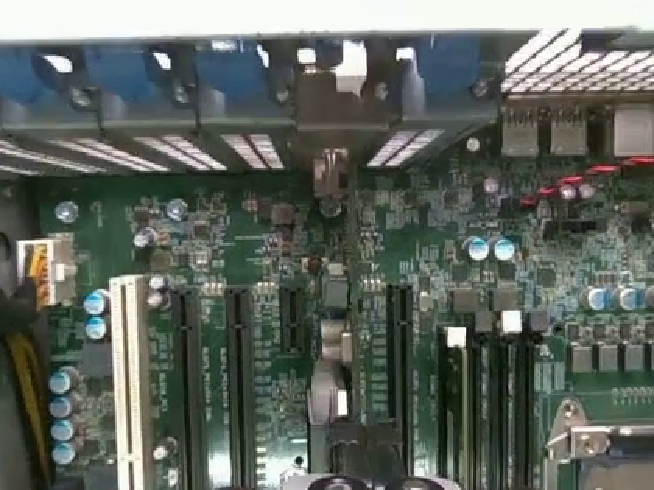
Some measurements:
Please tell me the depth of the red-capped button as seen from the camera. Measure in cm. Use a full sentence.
I'd need a view that shows the red-capped button, and this one doesn't.
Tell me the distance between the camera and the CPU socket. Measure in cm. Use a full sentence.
The estimated depth of the CPU socket from the camera is 23.8 cm.
